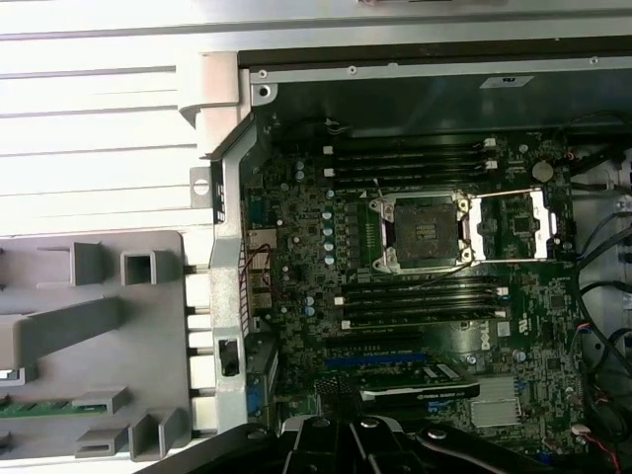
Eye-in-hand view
Operator: what's the real distance the point at 275,135 to the point at 154,362
A) 24 centimeters
B) 14 centimeters
Robot: A
Operator: Relative to the point at 369,432, how far back does the point at 276,154 sit?
A) 51 centimeters
B) 13 centimeters
C) 26 centimeters
D) 7 centimeters
Robot: C
Operator: how far away is the point at 275,135 from the camera in this shot
A) 34 centimeters
B) 19 centimeters
Robot: A
Operator: dist the point at 31,449 to the point at 276,154?
A) 6 centimeters
B) 19 centimeters
C) 36 centimeters
D) 10 centimeters
Robot: C
Operator: The point at 39,315 or the point at 84,292, which one's closer?
A) the point at 84,292
B) the point at 39,315
Robot: B
Operator: distance from the point at 369,432 to the point at 39,315?
A) 25 centimeters
B) 13 centimeters
C) 6 centimeters
D) 3 centimeters
Robot: A
